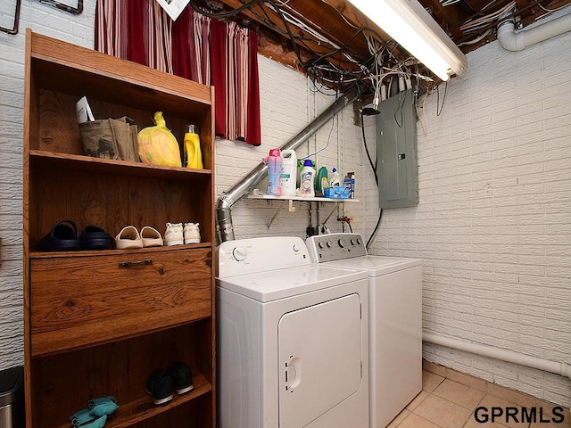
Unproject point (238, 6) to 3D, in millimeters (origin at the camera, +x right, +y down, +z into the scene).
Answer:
(-304, -1347, 1765)

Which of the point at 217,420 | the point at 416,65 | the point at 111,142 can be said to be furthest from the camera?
the point at 416,65

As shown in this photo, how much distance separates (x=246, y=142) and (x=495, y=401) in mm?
2508

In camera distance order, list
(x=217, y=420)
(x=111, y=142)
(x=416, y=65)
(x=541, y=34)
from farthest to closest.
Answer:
(x=416, y=65) → (x=541, y=34) → (x=217, y=420) → (x=111, y=142)

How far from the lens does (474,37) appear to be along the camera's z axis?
2086 mm

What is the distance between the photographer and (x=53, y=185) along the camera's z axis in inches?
49.4

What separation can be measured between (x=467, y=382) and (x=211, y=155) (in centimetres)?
248

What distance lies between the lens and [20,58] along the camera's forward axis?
124 cm

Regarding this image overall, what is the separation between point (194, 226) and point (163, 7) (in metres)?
1.21

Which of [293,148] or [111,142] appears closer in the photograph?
[111,142]

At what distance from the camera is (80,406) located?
1275 mm

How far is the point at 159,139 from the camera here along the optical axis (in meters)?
1.31

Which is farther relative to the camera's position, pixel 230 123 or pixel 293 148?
pixel 293 148

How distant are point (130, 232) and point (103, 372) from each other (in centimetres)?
74

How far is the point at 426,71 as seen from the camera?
2.30 meters

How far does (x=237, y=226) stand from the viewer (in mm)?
1950

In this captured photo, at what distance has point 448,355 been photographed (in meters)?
2.22

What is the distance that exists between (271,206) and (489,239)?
1647 millimetres

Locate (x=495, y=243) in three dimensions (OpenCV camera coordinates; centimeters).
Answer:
(154, 22, 199)

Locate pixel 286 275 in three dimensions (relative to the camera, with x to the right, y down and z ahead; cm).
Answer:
(1, 34, 149)

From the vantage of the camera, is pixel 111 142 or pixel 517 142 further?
pixel 517 142

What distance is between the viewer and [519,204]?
1.89 m

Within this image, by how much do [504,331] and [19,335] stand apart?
9.39 ft
